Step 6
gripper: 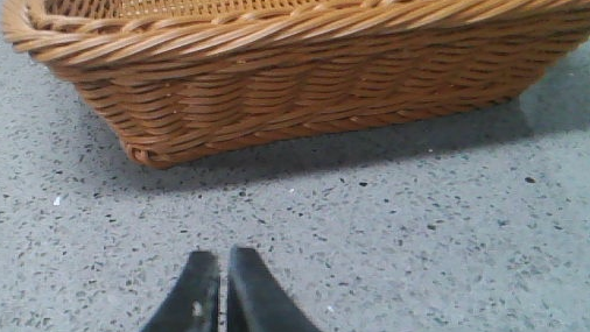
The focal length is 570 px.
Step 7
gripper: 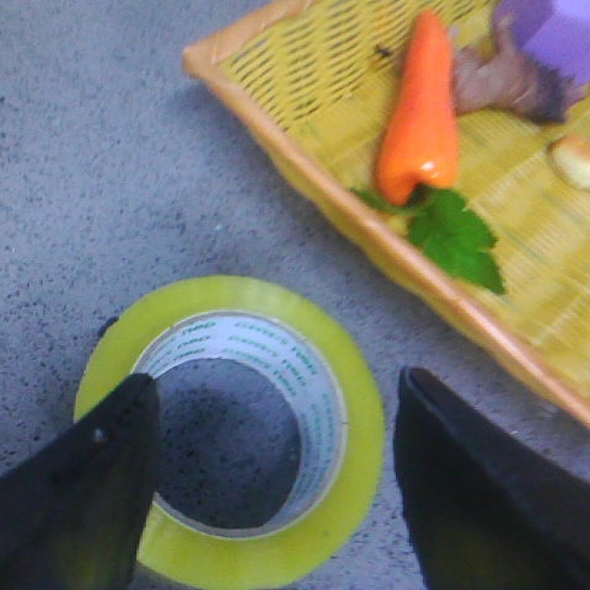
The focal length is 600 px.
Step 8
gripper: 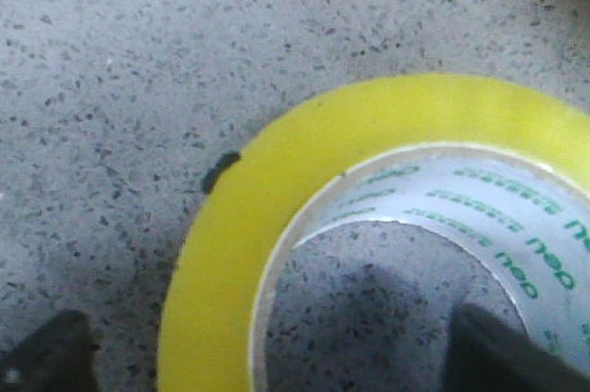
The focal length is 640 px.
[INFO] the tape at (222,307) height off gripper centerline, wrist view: Up: 1.8 cm.
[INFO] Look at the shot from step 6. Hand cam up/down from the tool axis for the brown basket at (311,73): Up.
